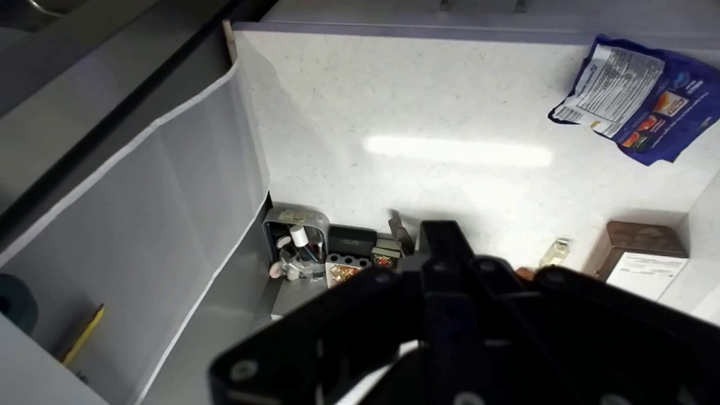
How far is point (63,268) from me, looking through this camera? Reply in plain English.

Point (63,268) sits about 411 mm away.

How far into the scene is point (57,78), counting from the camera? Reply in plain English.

I'd say 406 mm.

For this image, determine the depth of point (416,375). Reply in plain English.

Point (416,375) sits about 86 mm away.

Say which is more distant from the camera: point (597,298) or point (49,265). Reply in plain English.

Point (49,265), it's more distant.

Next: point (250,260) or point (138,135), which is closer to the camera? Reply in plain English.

Point (138,135), it seems.

